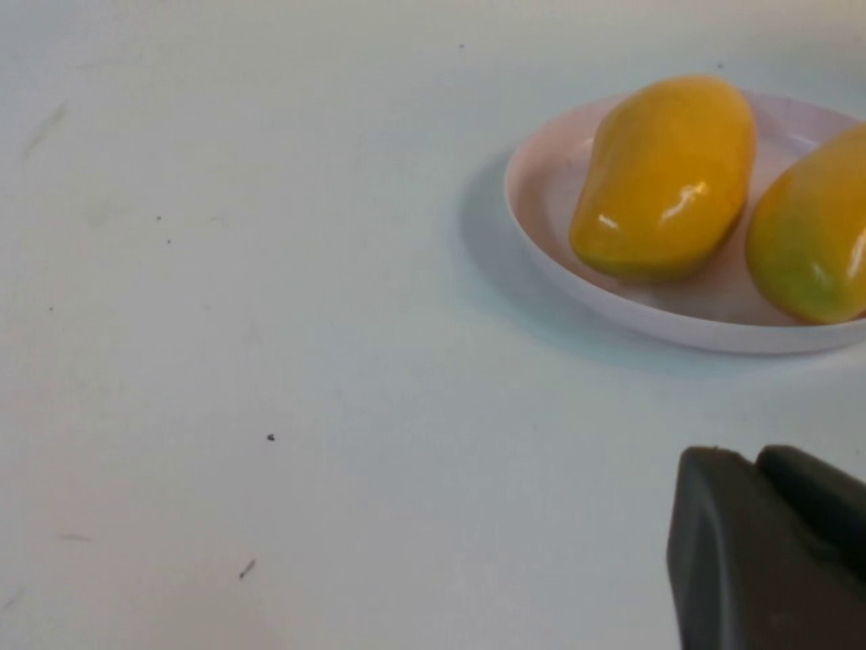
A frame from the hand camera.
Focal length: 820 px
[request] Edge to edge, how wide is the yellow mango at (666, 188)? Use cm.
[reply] 6.1
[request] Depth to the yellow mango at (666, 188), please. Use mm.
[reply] 299
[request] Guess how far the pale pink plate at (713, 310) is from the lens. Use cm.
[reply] 32.3
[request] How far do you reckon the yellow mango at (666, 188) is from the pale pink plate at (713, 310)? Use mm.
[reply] 55
